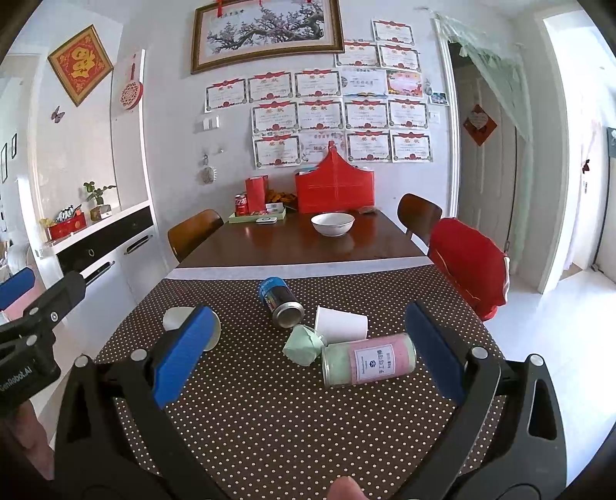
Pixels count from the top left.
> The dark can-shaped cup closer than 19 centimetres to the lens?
no
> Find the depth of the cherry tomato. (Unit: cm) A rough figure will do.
cherry tomato not visible
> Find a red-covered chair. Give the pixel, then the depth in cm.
468,265, 61 centimetres
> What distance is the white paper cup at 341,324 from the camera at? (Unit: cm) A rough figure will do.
around 37 centimetres
